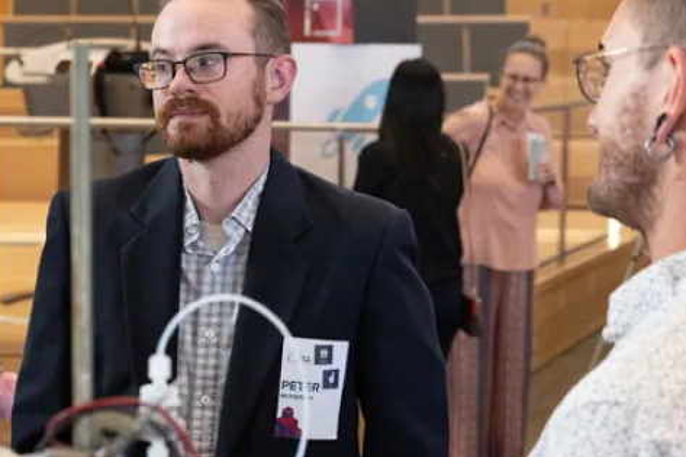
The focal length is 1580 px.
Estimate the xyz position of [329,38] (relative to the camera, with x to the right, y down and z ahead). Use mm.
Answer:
(-54, -731, 6213)

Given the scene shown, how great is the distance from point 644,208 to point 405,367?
35.8 inches

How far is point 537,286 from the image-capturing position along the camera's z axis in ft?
24.3

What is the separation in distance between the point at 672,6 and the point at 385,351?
3.19 feet

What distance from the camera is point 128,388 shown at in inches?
81.0

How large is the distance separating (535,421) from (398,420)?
4.56m

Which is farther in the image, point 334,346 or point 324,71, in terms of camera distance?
point 324,71

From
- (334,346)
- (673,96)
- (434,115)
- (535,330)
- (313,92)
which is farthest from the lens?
(535,330)

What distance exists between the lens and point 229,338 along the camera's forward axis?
6.85 ft

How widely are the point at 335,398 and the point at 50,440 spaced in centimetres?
101

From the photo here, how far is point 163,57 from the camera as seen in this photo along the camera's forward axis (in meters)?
2.17

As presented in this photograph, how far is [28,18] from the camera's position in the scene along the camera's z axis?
440 inches

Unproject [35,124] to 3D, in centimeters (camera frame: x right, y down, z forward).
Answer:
(-110, -38, 567)

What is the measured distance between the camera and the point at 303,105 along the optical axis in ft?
20.1

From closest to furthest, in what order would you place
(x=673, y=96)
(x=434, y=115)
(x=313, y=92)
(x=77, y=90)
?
(x=77, y=90) < (x=673, y=96) < (x=434, y=115) < (x=313, y=92)

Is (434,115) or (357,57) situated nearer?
(434,115)

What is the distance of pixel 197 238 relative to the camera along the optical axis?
7.12 feet

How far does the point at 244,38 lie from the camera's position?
2.17 m

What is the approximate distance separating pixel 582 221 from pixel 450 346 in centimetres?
507

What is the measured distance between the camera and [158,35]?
7.20 ft

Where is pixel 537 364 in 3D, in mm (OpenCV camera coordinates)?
(898, 633, 7387)

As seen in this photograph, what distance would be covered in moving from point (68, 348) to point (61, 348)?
1 cm

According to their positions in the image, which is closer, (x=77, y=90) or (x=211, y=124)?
(x=77, y=90)
